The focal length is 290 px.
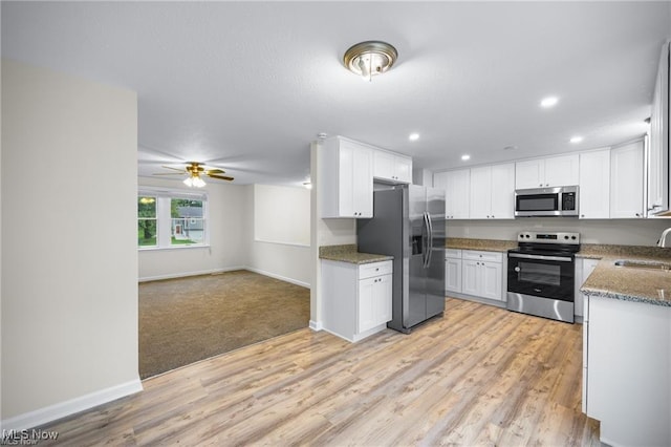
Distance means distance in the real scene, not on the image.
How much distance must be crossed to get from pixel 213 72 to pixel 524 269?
447 centimetres

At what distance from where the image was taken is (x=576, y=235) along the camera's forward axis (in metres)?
4.15

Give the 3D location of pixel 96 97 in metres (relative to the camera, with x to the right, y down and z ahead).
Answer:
(-1.76, -0.93, 2.11)

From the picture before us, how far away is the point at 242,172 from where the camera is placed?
5934 mm

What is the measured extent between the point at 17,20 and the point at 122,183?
3.43 feet

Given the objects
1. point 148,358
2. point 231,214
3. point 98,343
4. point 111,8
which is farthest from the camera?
point 231,214

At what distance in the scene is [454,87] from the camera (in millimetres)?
2139

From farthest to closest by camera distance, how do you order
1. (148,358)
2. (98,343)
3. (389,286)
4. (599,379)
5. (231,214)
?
(231,214)
(389,286)
(148,358)
(98,343)
(599,379)

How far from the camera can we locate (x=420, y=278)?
3.64 meters

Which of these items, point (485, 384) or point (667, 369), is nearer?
point (667, 369)

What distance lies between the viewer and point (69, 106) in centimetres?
201

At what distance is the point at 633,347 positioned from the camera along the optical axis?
1650mm

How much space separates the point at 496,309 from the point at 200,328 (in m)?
4.23

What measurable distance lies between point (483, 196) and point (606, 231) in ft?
5.39

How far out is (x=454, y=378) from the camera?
247cm

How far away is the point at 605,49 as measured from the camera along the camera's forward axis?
1.66 meters

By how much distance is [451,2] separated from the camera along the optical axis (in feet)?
4.36

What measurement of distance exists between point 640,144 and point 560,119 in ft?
5.57

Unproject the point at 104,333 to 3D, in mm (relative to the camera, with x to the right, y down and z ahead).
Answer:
(-1730, 820, 2135)

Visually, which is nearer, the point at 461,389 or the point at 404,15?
the point at 404,15

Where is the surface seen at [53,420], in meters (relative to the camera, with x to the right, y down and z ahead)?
(-1.91, 1.33, 1.94)

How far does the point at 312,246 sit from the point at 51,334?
241cm

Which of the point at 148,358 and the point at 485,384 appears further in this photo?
the point at 148,358
